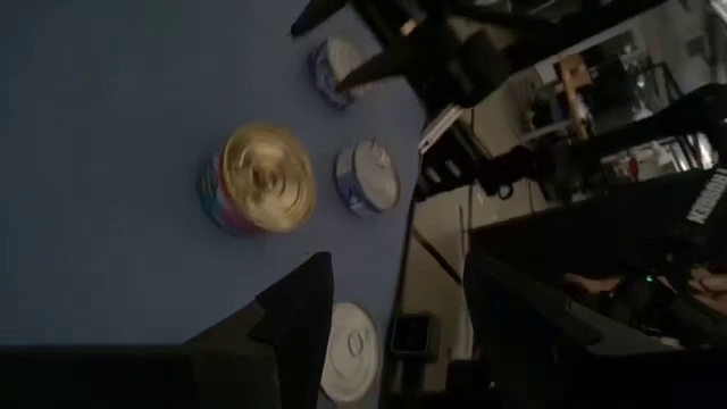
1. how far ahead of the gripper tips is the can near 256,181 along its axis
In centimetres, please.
I'd say 15.7 cm.
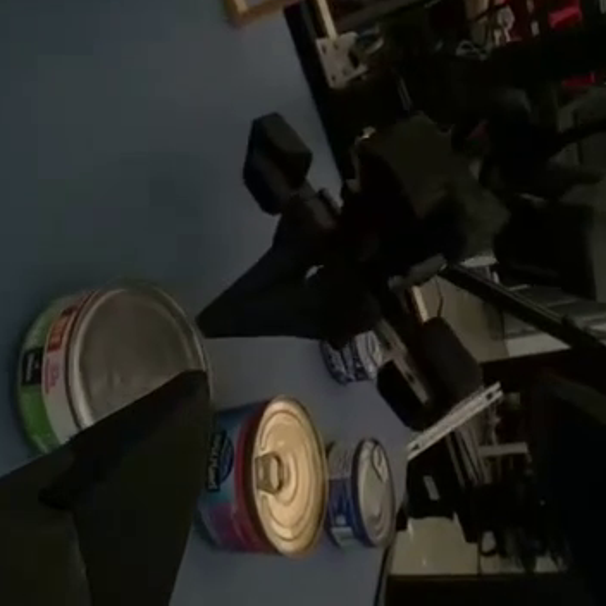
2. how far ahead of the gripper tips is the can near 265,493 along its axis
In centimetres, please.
I'd say 13.3 cm.
